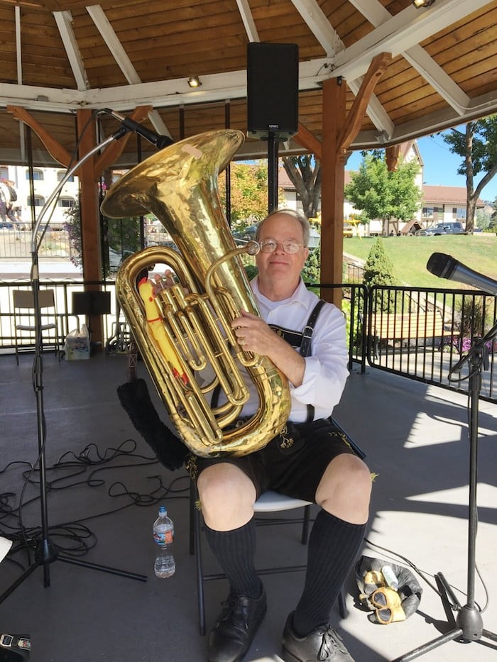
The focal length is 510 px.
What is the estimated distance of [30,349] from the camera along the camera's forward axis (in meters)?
6.77

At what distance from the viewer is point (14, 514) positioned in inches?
92.0

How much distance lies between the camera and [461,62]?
5.01m

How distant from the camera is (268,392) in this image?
4.75 ft

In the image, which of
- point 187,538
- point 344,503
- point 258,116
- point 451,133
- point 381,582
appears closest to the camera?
point 344,503

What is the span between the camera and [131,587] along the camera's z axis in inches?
71.6

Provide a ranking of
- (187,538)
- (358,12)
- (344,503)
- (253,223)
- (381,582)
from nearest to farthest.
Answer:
(344,503)
(381,582)
(187,538)
(358,12)
(253,223)

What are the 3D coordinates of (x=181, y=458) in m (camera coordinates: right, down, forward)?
(-0.23, 0.44, 1.75)

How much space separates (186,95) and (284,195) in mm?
19262

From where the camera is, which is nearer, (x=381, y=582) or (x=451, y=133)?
(x=381, y=582)

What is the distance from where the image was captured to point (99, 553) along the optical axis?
80.4 inches

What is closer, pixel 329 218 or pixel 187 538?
pixel 187 538

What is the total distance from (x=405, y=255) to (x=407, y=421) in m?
18.6

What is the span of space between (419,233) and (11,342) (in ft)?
92.6

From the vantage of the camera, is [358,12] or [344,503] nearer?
[344,503]

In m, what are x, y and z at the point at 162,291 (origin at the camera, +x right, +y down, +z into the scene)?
(-0.24, -0.11, 1.41)

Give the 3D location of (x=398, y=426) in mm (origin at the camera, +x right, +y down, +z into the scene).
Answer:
(1049, 665, 3559)

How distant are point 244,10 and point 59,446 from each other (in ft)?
14.4

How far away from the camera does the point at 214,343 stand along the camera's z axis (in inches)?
55.8

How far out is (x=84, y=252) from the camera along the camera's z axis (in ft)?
21.5

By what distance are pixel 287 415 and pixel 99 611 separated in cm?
94

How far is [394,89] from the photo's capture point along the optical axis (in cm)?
601

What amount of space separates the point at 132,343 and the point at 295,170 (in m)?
12.2
